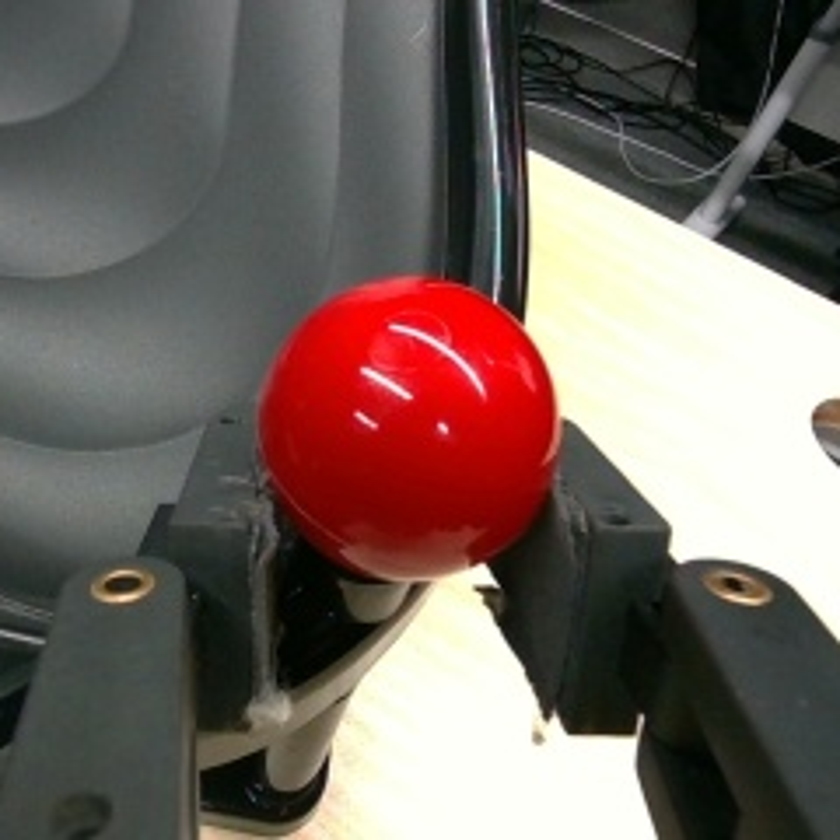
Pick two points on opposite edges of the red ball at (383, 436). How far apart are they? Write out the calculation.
Actual span ≈ 3.2 cm
Opposite edges: (271, 474), (550, 381)
Apparent span = √((550 - 271)² + (474 - 381)²) = 294 px
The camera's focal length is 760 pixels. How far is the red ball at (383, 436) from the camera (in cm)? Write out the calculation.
Distance = focal length × actual span / apparent span = 760 × 3.2 / 294 = 8.3 cm
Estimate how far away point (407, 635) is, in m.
0.215
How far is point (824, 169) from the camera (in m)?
1.661
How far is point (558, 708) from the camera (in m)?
0.081
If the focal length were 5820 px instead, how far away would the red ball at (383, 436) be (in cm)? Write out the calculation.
Distance = focal length × actual span / apparent span = 5820 × 3.2 / 294 = 63.3 cm
